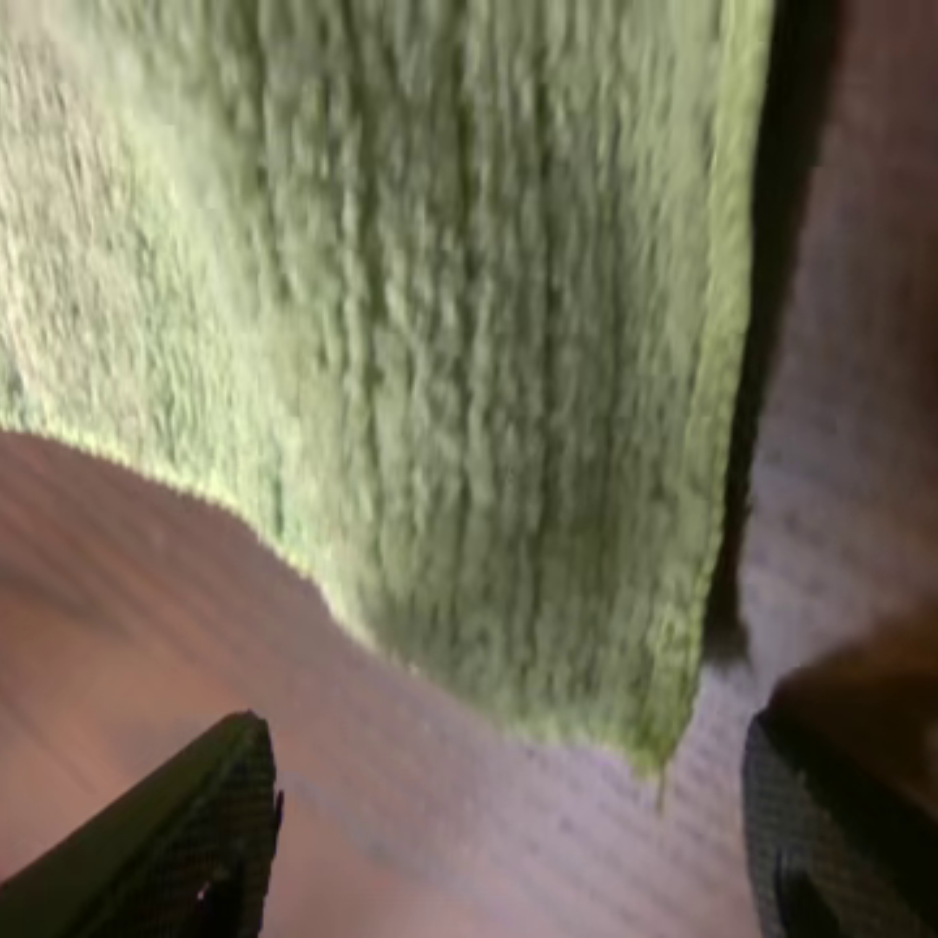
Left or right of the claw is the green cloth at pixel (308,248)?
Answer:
Left
